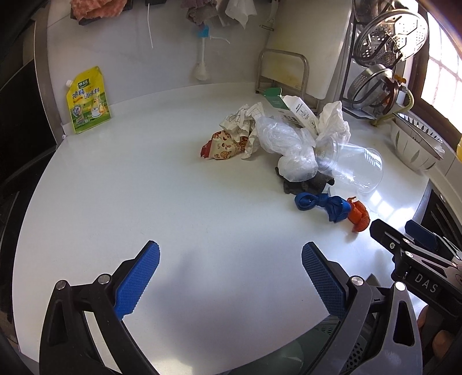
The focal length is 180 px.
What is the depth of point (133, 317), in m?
0.11
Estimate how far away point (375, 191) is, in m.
0.23
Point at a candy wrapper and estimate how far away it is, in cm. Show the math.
Location: (238, 137)
Edge pixels: (221, 122), (256, 149)
Size in the image = sqrt((256 - 221)**2 + (149 - 122)**2) = 44 px
True size ~ 6.4 cm
Distance = focal length * true size / size in the image = 180 * 6.4 / 44 = 26.2 cm
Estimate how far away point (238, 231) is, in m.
0.18
